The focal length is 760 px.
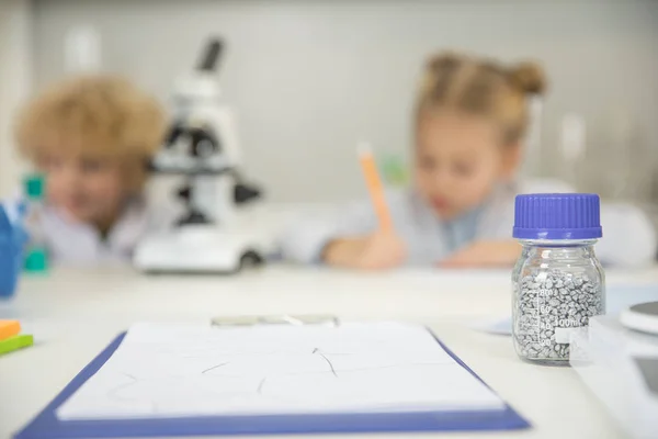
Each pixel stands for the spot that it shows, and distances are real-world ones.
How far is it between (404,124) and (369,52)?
0.21 metres

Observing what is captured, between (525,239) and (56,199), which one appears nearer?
(525,239)

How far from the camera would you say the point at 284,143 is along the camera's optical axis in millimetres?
2037

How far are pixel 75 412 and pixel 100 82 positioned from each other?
1493 millimetres

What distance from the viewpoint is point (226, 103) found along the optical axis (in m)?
2.03

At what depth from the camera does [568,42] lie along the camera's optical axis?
6.57 ft

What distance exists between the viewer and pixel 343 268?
1418 mm

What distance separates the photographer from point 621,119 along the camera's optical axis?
78.6 inches

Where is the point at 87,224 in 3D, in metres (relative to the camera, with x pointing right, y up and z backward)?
(-0.56, -0.01, -1.78)

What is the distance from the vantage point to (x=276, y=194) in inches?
80.0

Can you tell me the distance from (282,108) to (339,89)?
0.52ft

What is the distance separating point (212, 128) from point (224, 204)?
0.47ft

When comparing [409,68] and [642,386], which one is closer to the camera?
[642,386]

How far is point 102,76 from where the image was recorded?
75.9 inches

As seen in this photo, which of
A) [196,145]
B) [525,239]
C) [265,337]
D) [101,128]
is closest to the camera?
[525,239]

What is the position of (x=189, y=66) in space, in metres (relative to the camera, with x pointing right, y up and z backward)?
(-0.37, 0.41, -2.04)

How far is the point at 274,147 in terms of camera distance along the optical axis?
2.04m

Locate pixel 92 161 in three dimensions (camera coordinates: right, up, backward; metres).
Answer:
(-0.53, 0.13, -1.72)

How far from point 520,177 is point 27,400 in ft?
5.21

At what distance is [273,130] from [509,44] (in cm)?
66

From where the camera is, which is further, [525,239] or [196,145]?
[196,145]

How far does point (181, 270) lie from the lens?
51.6 inches

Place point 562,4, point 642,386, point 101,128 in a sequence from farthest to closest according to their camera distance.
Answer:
point 562,4 > point 101,128 > point 642,386
